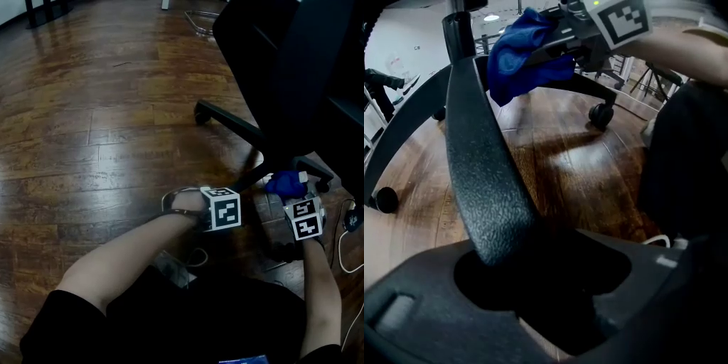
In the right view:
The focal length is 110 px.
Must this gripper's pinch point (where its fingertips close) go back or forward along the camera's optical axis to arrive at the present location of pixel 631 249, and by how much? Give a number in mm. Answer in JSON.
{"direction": "back", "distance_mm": 50}

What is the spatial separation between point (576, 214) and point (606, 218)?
1.88 inches

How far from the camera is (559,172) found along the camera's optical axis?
0.596 ft

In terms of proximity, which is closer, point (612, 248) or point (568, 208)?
point (612, 248)

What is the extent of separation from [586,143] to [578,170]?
3.26 inches

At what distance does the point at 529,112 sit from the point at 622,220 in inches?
13.72

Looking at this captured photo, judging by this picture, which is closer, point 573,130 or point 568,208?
point 568,208

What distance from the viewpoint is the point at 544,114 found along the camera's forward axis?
283mm

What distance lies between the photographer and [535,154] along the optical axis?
20.1cm

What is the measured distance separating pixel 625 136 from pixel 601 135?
0.09 m

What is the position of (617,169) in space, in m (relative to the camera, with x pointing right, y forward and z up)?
(0.144, 0.193, 0.024)

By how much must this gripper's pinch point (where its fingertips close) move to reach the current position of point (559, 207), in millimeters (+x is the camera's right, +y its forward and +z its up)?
(12, 40, 13)

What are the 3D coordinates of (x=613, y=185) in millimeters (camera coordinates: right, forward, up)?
(120, 174, -6)

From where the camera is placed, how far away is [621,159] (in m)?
0.21

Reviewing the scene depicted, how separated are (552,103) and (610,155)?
0.28 m

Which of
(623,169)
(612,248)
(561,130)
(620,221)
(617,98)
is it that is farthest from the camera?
(617,98)

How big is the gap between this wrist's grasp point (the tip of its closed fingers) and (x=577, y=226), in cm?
4.7

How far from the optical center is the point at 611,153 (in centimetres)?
21.5

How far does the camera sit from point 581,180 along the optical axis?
0.17 m

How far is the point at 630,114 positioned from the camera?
36.2cm

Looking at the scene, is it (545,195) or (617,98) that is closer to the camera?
(545,195)

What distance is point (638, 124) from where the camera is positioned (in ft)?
1.03

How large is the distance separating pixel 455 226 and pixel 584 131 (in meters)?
0.33

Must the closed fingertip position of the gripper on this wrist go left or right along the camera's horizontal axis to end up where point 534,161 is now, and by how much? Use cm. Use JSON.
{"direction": "left", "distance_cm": 2.7}

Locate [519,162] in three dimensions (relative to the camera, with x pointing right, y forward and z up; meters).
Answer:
(-0.048, 0.189, 0.035)

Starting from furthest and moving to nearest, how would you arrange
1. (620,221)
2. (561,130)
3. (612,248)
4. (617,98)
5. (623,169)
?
(617,98) > (561,130) > (623,169) > (620,221) > (612,248)

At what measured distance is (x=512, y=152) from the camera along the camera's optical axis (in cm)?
20.1
